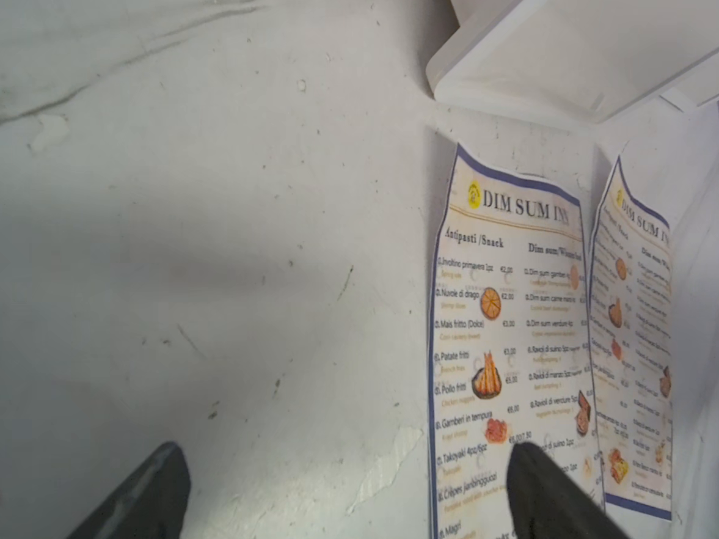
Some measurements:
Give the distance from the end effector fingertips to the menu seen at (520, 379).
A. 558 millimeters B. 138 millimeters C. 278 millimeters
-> B.
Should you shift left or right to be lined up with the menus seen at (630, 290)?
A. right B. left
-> A.
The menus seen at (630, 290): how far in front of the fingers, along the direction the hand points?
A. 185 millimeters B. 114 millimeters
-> A.
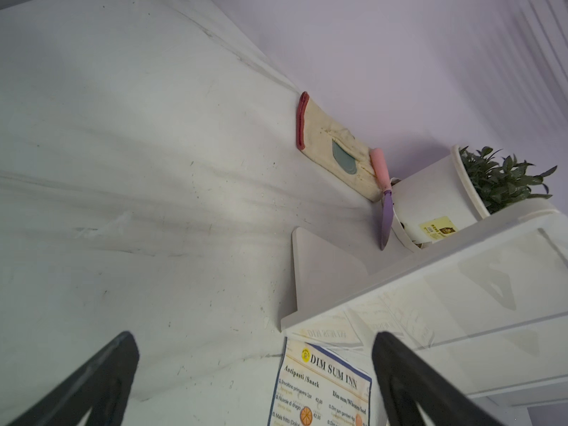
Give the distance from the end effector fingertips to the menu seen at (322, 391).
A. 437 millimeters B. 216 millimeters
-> B.
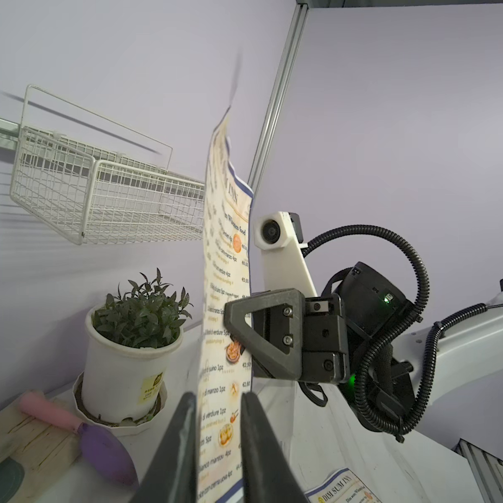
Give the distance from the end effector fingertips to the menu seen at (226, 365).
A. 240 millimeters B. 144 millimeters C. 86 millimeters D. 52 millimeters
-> C.
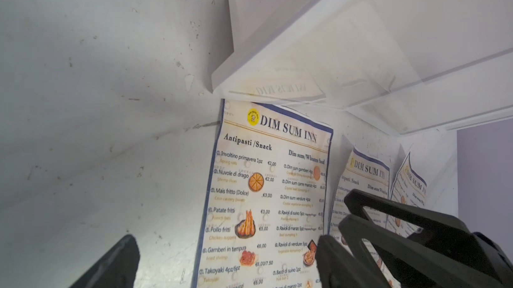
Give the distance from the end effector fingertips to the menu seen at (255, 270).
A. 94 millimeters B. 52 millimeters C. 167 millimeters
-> A.
